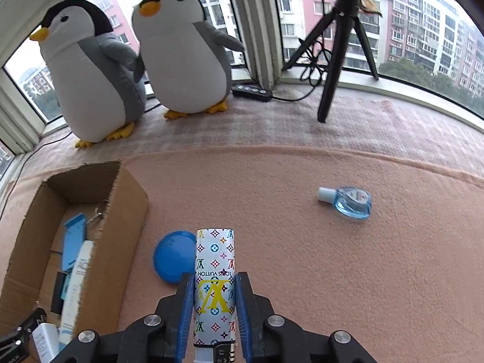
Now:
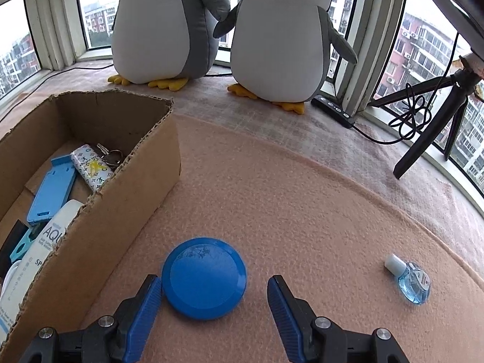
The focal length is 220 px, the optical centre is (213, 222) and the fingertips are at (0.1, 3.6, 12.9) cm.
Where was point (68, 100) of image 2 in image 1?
[56, 180]
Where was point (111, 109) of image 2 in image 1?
[86, 175]
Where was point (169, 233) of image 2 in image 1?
[154, 239]
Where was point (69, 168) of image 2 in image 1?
[79, 225]
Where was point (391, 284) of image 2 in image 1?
[329, 211]
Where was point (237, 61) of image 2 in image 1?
[160, 94]
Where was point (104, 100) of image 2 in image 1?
[79, 171]
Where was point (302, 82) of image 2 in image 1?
[213, 85]
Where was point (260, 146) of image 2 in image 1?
[196, 154]
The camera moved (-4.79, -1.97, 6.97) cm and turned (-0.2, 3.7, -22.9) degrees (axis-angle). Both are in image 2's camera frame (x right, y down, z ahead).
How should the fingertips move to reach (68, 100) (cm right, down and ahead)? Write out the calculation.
In image 1: (56, 180)
Lens distortion: too large to triangulate
Depth by eye ~ 15.8 cm
Right of the camera ~ -14.5 cm
Down from the camera ~ -12.1 cm
From the fingertips = (right, down, depth) - fingertips = (-14.5, -12.1, 15.8) - (0.1, 3.6, 12.9) = (-14.6, -15.7, 2.9) cm
Would closing now pinch that exact spot? no
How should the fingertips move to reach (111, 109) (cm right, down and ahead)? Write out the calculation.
In image 1: (86, 175)
Lens distortion: too large to triangulate
Depth by eye ~ 14.7 cm
Right of the camera ~ -8.3 cm
Down from the camera ~ -9.2 cm
From the fingertips = (right, down, depth) - fingertips = (-8.3, -9.2, 14.7) - (0.1, 3.6, 12.9) = (-8.4, -12.8, 1.8) cm
Would closing now pinch that exact spot? no
